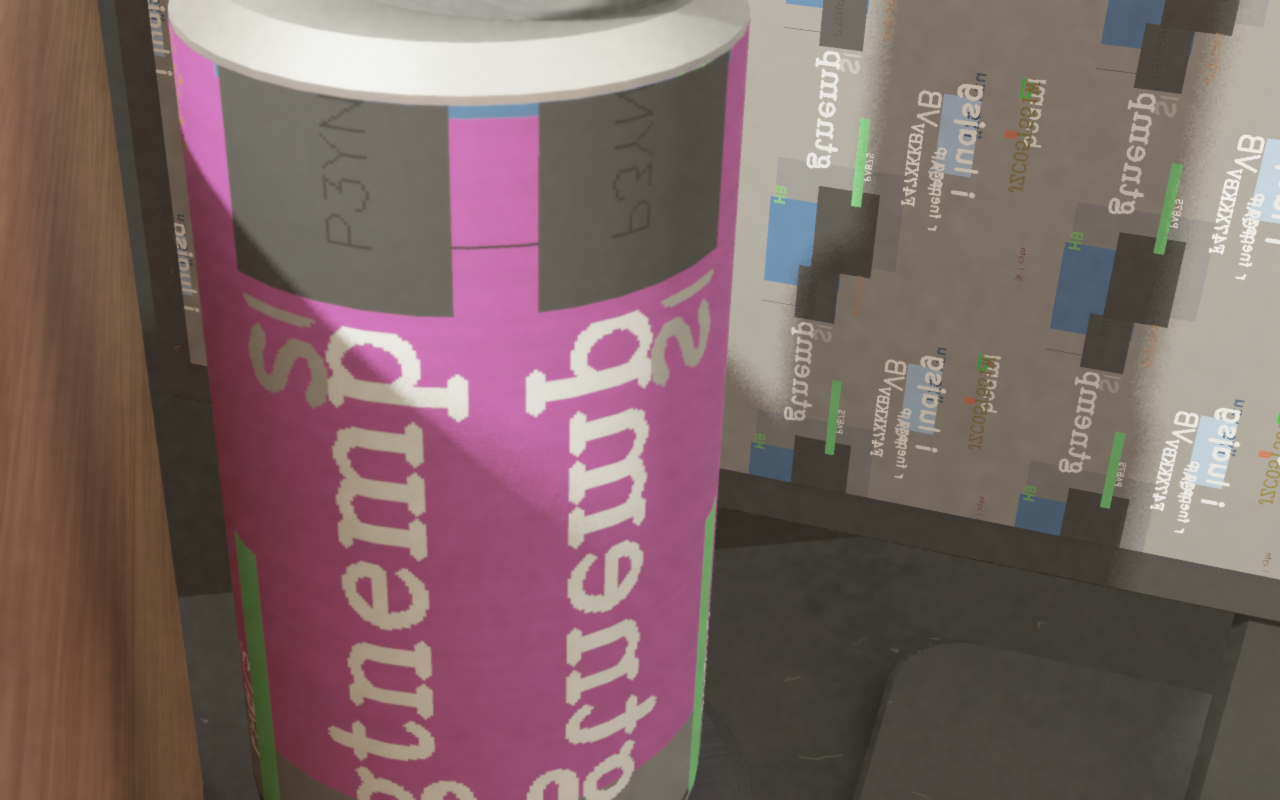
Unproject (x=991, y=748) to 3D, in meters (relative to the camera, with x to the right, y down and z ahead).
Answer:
(0.096, 0.095, 0.458)

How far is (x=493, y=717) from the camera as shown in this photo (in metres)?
0.21

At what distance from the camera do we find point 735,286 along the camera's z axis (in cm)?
36.3

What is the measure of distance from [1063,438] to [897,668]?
0.487 ft

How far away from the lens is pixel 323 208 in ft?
0.57

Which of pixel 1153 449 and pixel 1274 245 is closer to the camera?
pixel 1274 245

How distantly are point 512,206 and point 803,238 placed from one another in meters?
0.19

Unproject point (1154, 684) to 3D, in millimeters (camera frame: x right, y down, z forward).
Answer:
(148, 82, 483)

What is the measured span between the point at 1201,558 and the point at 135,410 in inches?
8.82

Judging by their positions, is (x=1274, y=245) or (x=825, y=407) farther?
(x=825, y=407)

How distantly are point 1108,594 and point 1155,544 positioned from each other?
0.592 ft

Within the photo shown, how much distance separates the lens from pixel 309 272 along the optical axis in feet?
0.58

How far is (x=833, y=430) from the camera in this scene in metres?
0.37

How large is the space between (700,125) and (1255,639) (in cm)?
25.1

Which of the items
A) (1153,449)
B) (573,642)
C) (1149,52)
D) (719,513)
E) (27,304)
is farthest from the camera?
(719,513)

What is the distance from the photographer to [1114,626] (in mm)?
522

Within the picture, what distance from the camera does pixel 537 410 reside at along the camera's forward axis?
0.18 meters

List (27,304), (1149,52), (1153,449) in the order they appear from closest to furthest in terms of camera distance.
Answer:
(27,304) → (1149,52) → (1153,449)

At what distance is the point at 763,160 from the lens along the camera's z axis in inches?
13.66

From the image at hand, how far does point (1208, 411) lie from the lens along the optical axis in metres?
0.34

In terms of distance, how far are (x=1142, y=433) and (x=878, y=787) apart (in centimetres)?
13.9

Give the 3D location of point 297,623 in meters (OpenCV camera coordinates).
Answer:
(-0.042, 0.027, 0.207)

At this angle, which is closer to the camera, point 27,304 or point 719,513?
point 27,304
